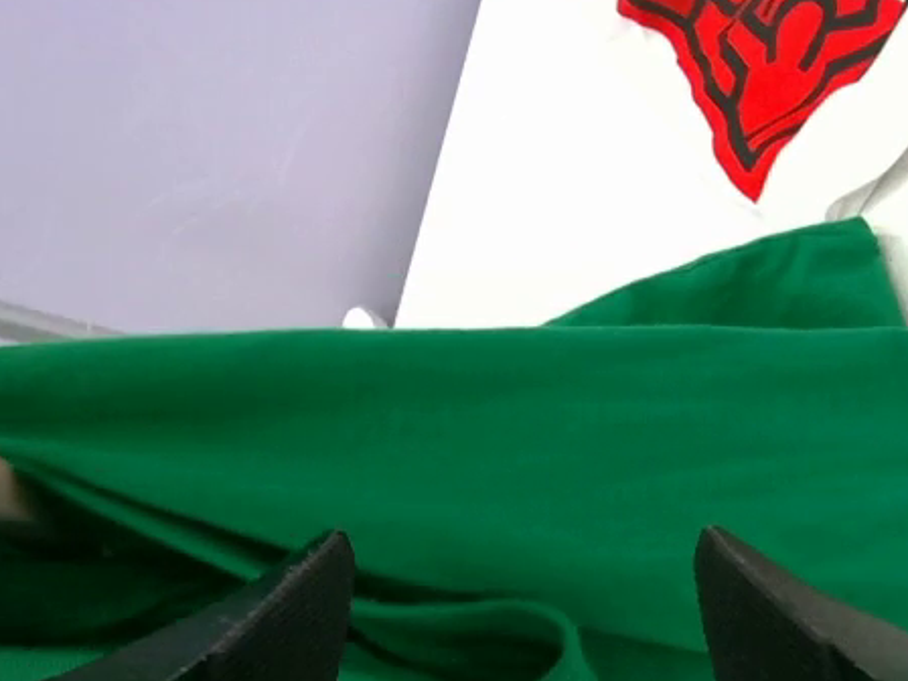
Prompt: Tapping the t-shirt located at <821, 49> on its right edge sends it which way, away from the centre or toward the centre of the image?
Response: Toward the centre

Prompt: If something struck the t-shirt located at <821, 49> on its left as seen in the photo, would the t-shirt located at <821, 49> move toward the middle or the edge of the frame?
Response: The edge

